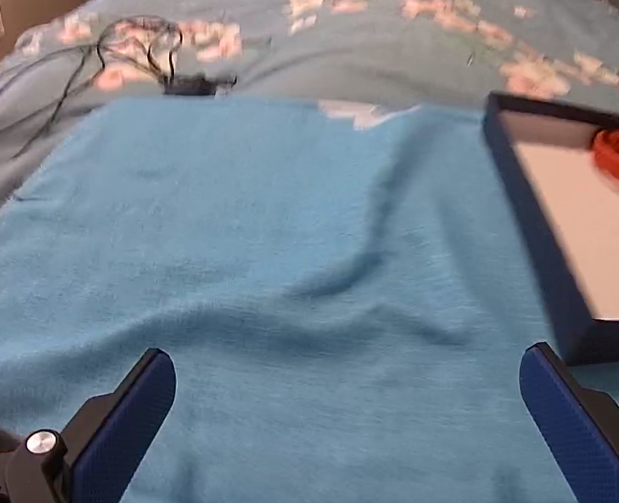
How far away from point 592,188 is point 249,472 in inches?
10.22

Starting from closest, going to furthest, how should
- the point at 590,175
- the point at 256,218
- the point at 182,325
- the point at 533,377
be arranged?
the point at 533,377 < the point at 182,325 < the point at 256,218 < the point at 590,175

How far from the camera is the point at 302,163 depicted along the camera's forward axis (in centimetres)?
25.0

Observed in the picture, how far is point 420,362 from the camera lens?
161 millimetres

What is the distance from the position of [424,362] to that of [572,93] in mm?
507

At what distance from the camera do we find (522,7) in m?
0.936

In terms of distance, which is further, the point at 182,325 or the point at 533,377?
the point at 182,325

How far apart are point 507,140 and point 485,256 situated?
7.8 cm

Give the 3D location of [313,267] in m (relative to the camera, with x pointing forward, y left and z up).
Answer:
(0.188, -0.002, -0.007)

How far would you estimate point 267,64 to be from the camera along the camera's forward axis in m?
0.531

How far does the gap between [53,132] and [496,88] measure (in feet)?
1.902

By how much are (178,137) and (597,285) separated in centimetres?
27.0

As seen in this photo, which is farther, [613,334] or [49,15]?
[49,15]

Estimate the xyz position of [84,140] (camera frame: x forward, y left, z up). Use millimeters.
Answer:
(274, 164, 77)

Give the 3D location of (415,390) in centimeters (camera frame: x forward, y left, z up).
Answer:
(15.3, -3.9, -5.3)

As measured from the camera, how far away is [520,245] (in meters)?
0.203

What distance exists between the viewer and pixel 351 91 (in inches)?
17.29

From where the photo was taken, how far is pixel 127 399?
0.291 ft

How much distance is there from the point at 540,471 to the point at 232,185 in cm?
20.5

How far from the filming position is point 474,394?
0.150 metres

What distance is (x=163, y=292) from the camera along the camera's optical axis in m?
0.182

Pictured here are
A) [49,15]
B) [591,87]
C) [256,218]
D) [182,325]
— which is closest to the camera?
[182,325]

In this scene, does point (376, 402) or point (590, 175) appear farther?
point (590, 175)
